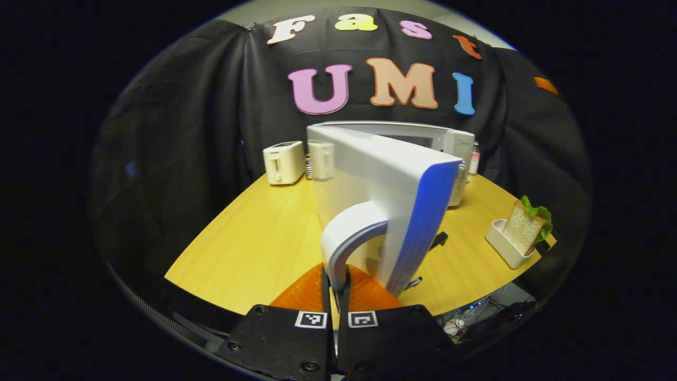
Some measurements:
**Question:** Which one is less deep in the scene, pixel (412,223) or pixel (235,193)? Answer in JSON.
**Answer:** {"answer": "pixel (412,223)"}

**Question:** Which would the camera see as farther away: pixel (253,97) or pixel (250,252)? Answer in JSON.
**Answer:** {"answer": "pixel (253,97)"}

**Question:** Depth-wise, which is further back, pixel (446,89) or pixel (423,242)? Answer in JSON.
**Answer:** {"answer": "pixel (446,89)"}

**Question:** How far does pixel (429,225) lie from the point of view of this shot in millimeters? Answer in JSON.
**Answer:** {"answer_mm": 82}

**Question:** Measure pixel (253,97) to pixel (423,242), straight line. (in millimeters) Answer in JSON.
**Answer:** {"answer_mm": 937}

